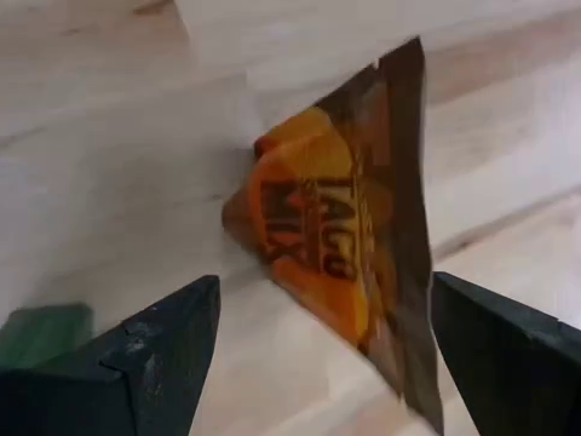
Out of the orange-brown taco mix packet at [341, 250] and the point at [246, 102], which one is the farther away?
the point at [246, 102]
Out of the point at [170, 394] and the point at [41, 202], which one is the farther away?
the point at [41, 202]
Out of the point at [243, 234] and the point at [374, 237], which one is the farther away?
the point at [243, 234]
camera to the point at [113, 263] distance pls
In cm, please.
17.1 cm
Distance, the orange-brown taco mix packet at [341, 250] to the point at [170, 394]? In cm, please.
6.1 cm
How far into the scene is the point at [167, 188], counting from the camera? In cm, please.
17.6 cm
